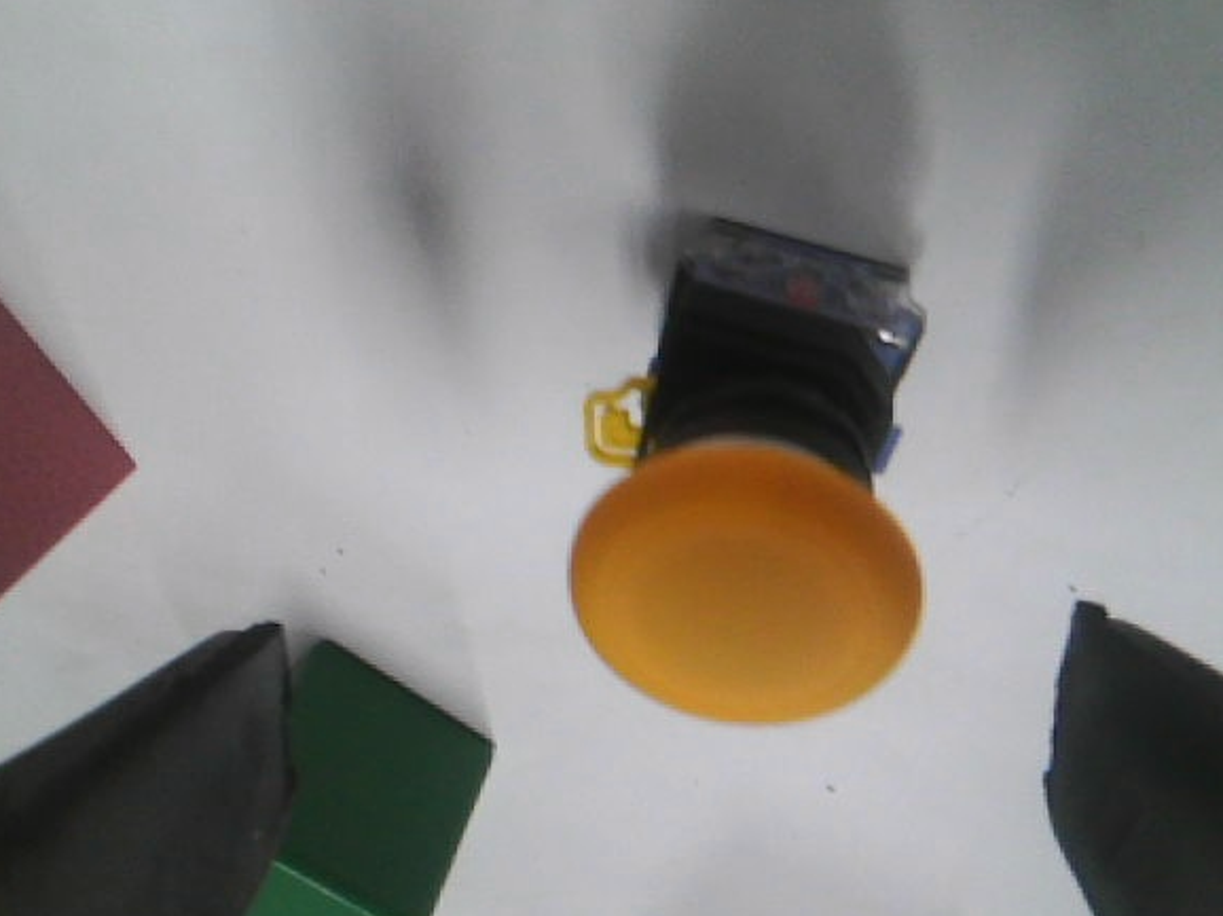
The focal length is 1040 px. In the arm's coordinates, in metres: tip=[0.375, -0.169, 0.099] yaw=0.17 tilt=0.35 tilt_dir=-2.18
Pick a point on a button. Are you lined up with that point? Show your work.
Button: at (754, 572)
Spot straight below the gripper: (760, 443)
Offset right in the picture ≈ 0.007 m
Offset up in the picture ≈ 0.031 m (measured in the arm's xy plane; from this camera angle, the point appears below the landing spot)
Picture right, in the arm's axes = (cos(yaw), sin(yaw)) = (cos(0.17), sin(0.17)) = (0.986, 0.169)
Picture up, in the arm's axes = (-sin(yaw), cos(yaw)) = (-0.169, 0.986)
Move = offset right * picture right + offset up * picture up = 0.007 * (0.986, 0.169) + 0.031 * (-0.169, 0.986) = (0.002, 0.032) m
Target = tip + move = (0.375, -0.169) + (0.002, 0.032) = (0.377, -0.137) m
Length of the move = sqrt(0.002^2 + 0.032^2) = 0.032 m
Lined up (within 0.02 m)? 0.032 >= 0.02, so no
